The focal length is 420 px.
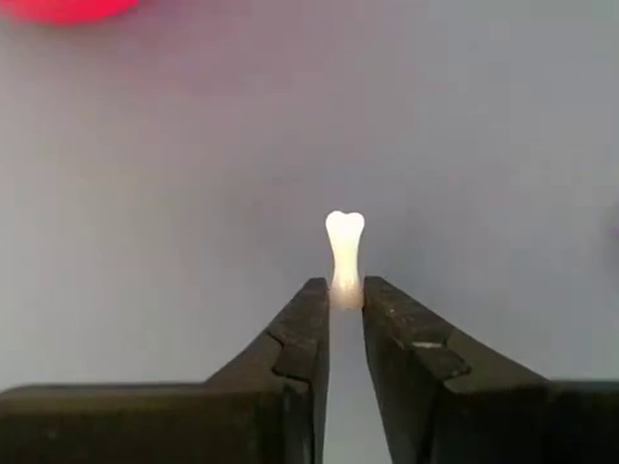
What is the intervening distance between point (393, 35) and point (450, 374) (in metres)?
0.095

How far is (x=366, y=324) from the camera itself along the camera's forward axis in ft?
0.319

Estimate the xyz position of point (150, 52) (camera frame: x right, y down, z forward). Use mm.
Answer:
(-49, -55, 127)

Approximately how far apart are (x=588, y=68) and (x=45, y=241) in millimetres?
169

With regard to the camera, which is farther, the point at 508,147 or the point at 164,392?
the point at 508,147

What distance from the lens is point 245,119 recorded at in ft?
0.410

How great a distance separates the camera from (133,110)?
0.423ft

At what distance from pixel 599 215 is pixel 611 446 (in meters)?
0.096

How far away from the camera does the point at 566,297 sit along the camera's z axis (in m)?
0.117

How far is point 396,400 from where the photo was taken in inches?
3.11

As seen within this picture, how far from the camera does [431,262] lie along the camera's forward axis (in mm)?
121

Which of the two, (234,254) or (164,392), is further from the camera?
(234,254)

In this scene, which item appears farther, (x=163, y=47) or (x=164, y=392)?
(x=163, y=47)

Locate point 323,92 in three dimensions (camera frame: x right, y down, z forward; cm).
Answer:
(0.4, -4.1, 12.2)

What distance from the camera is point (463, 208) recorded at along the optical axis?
0.390 ft

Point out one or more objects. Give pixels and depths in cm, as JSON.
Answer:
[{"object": "tiny white bone", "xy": [344, 245], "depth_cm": 11.1}]

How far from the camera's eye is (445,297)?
0.396 ft

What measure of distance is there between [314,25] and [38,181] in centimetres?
10.1
